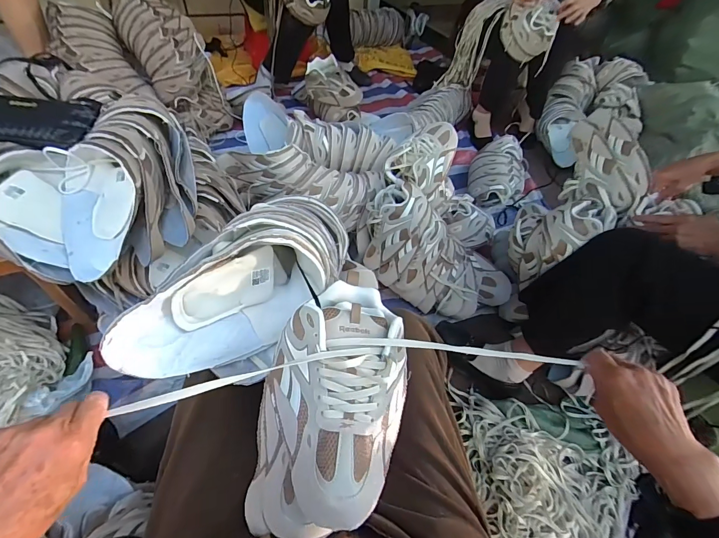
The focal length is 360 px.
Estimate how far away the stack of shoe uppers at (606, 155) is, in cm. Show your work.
Edge pixels: (613, 110), (613, 207)
Actual size: about 22.4 cm
Size in the image = 207 - 110 = 97 px
Distance = focal length * actual size / size in the image = 360 * 22.4 / 97 = 83.1 cm
